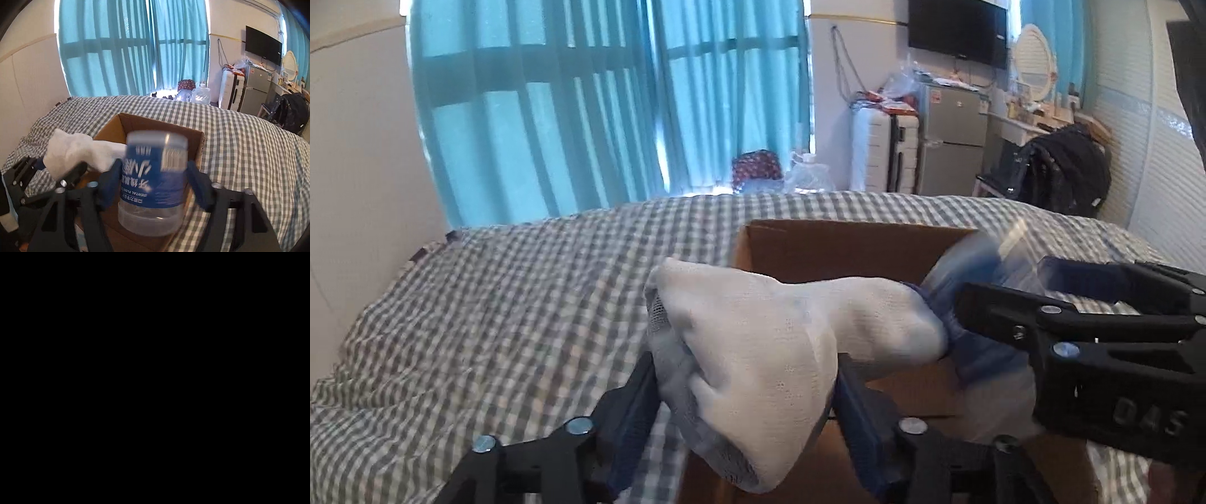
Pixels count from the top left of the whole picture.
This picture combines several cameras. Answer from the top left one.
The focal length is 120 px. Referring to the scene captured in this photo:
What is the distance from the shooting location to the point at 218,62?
56.67 inches

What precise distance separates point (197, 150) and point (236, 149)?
141mm

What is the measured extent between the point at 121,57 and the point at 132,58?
0.215 m

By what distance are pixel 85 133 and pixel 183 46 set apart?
6.481 feet

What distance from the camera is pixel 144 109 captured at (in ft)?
1.393

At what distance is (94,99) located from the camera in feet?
1.911

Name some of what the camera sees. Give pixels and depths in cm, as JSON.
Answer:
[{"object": "box", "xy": [200, 149], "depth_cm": 17.0}, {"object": "blue label", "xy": [153, 176], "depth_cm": 8.3}]

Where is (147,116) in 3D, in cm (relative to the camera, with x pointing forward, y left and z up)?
(39.0, 2.1, 4.4)

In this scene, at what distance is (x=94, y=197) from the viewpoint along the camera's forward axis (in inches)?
2.47

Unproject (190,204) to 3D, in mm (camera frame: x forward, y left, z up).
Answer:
(190, -69, -143)

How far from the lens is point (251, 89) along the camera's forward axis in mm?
1125

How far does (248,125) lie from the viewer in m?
0.287

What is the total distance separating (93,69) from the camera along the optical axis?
827 mm

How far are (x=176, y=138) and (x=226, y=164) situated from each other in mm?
208

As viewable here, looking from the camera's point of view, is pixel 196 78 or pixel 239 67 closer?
pixel 239 67

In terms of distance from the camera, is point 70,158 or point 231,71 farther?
point 231,71

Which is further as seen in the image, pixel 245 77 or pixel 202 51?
pixel 202 51

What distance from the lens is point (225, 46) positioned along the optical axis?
1224 millimetres
